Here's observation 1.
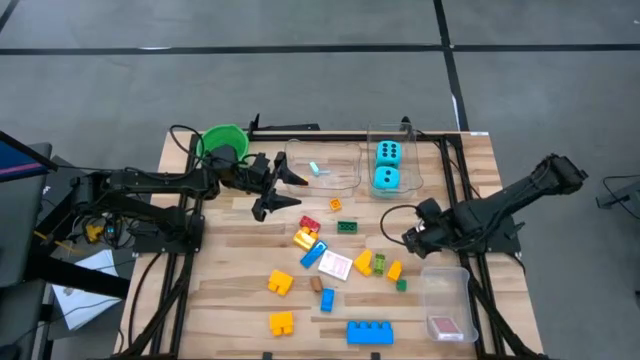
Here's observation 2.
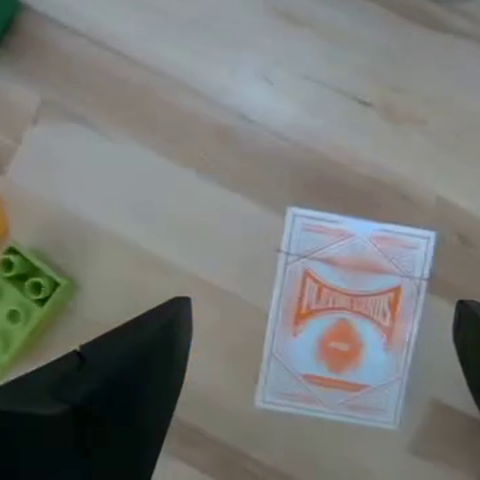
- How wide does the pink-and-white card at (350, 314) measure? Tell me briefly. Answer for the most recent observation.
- The pink-and-white card at (350, 314) is roughly 7.1 centimeters across.
